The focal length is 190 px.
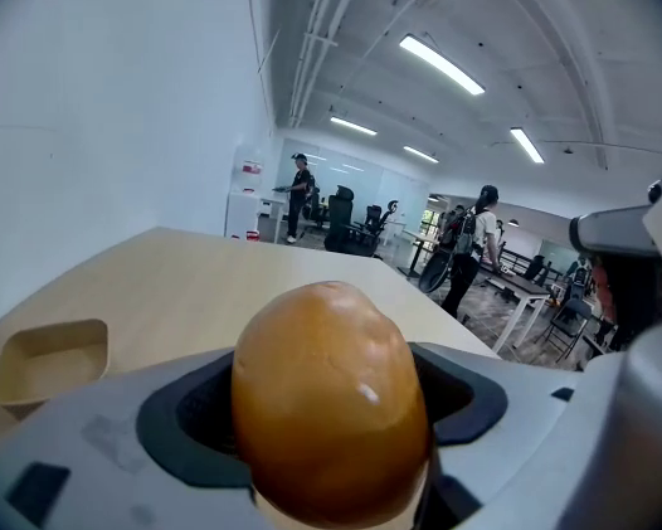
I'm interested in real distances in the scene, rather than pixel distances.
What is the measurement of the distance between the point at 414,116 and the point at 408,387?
5597mm

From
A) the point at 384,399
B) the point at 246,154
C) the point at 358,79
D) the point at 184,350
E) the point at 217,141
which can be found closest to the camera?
the point at 384,399

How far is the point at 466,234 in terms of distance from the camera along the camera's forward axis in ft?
4.50

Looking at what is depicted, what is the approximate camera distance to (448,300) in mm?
1619

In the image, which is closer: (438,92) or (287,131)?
(438,92)

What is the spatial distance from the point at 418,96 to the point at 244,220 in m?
4.15

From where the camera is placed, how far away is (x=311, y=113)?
3894 millimetres

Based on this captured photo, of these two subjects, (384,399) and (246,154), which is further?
(246,154)

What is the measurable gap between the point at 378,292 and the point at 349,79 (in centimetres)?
462.5

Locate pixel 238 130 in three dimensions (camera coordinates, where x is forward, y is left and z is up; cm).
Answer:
(133.9, 81.0, 117.8)

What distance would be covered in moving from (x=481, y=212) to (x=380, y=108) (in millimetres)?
4197

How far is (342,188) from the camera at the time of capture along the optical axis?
220.7cm

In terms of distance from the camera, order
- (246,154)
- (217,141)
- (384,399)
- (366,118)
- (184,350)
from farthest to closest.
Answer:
(366,118), (246,154), (217,141), (184,350), (384,399)

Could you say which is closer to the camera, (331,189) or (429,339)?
(429,339)

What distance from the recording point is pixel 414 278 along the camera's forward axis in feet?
10.05

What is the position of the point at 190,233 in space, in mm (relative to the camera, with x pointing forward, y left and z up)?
(640, 553, 119)

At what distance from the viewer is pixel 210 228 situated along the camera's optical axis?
1285 millimetres

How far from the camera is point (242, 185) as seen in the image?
157.9 centimetres

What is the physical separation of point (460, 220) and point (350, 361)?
1826mm

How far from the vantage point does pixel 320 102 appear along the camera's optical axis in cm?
377.2

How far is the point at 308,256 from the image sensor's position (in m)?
0.73

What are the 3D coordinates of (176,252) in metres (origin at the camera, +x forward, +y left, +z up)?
(0.461, 0.449, 0.032)

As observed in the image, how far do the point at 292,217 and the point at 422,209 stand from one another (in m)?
3.88
